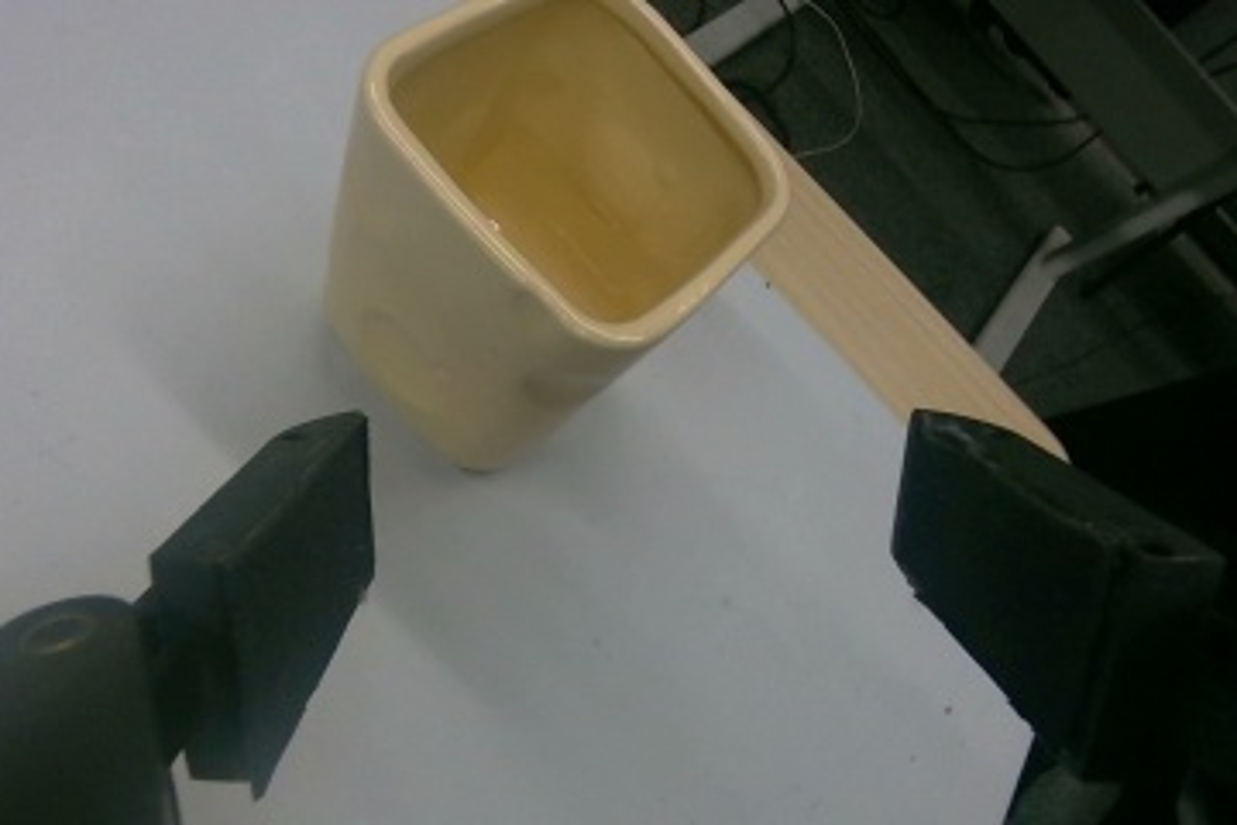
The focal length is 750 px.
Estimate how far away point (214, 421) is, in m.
0.219
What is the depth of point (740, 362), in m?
0.297
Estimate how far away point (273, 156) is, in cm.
25.6
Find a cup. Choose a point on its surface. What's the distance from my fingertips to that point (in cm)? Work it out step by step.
Where the fingertips would meet: pixel (624, 455), depth ≈ 11.2 cm
Cup: pixel (565, 194), depth ≈ 22.9 cm
Ahead = object depth - fingertip depth = 22.9 - 11.2 = 11.7 cm
Right of the fingertips ≈ -0.9 cm
Down from the fingertips ≈ -7.3 cm
Straight-line distance = sqrt(ahead^2 + right^2 + down^2) = sqrt(11.7^2 + (-0.9)^2 + (-7.3)^2) = 13.8 cm
